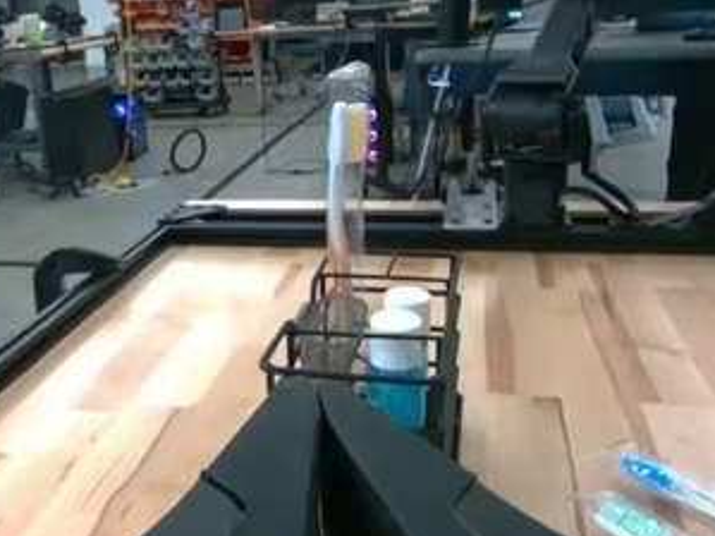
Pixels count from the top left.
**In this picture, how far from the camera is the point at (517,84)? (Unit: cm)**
74.4 centimeters

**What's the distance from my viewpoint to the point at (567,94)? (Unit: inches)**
29.5 inches

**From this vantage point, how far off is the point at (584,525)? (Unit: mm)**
426 millimeters

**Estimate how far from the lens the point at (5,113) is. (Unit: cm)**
386.6 centimeters

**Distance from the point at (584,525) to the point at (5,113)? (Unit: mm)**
4077 millimeters

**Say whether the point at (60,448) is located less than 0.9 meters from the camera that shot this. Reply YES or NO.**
YES

